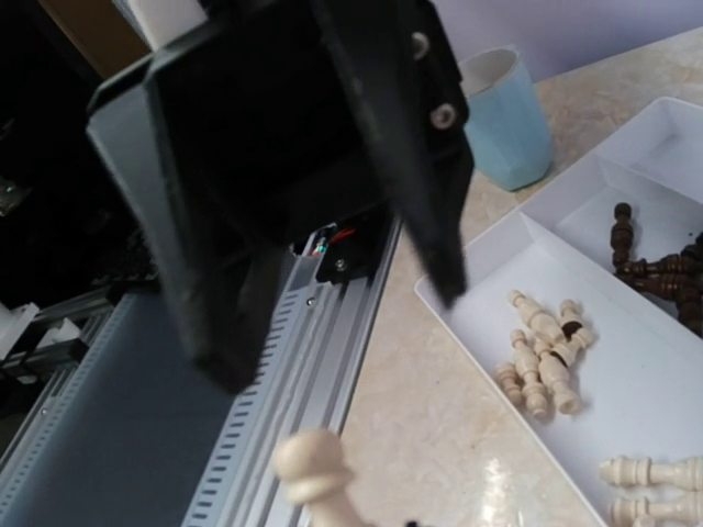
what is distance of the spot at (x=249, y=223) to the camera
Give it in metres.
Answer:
0.159 m
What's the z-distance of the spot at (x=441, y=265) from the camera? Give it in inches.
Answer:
3.5 in
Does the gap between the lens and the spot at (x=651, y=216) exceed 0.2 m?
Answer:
yep
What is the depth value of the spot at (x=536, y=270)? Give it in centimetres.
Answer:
41.3 cm
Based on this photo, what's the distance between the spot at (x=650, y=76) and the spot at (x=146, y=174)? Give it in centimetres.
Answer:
55.5 cm
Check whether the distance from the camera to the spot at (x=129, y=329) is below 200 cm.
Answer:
yep
